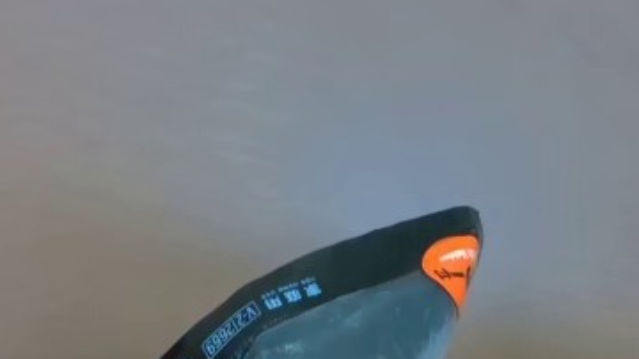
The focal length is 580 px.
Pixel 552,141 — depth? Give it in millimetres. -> 160
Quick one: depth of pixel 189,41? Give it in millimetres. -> 177
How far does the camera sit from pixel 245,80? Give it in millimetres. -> 178
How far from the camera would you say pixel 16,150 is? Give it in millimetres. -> 215
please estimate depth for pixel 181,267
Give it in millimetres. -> 221
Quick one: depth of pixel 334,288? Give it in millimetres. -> 95
